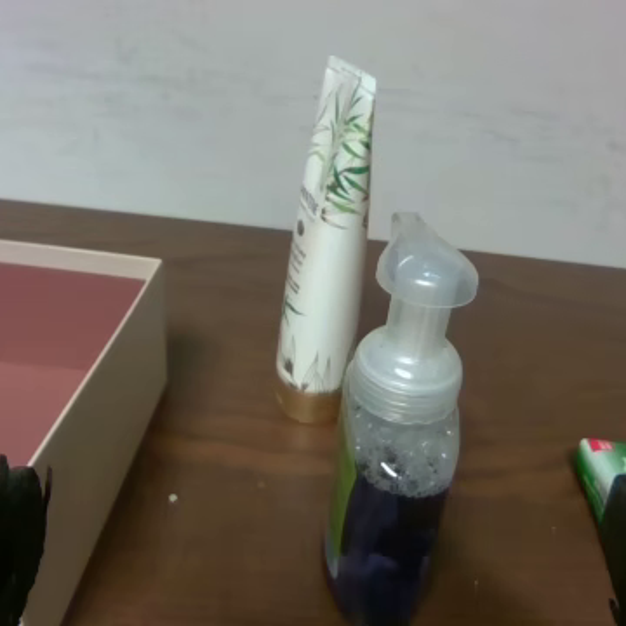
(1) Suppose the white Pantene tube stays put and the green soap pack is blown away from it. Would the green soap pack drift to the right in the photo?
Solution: Yes.
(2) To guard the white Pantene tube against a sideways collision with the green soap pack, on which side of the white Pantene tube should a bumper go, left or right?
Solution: Right.
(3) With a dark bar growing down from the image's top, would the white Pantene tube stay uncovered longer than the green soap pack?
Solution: No.
